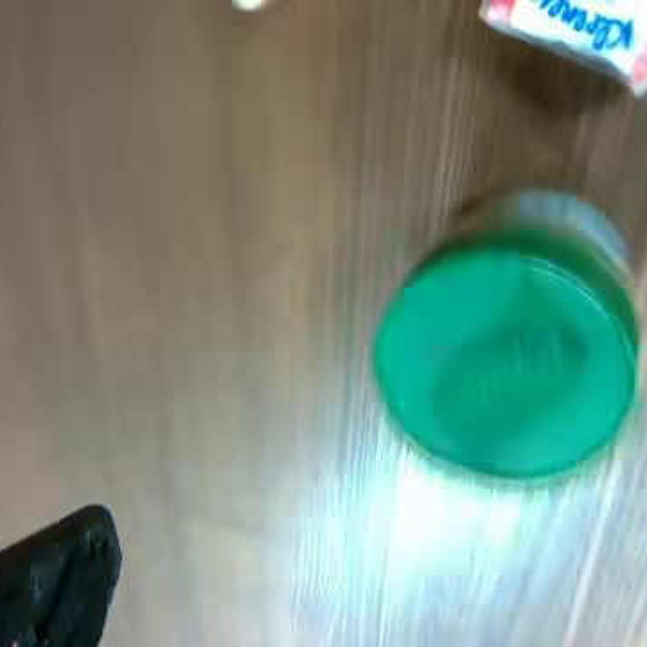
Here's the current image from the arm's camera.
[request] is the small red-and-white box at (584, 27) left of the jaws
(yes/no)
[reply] no
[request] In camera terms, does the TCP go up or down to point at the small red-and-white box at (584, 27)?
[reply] up
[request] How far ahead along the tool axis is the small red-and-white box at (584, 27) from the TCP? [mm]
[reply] 100 mm
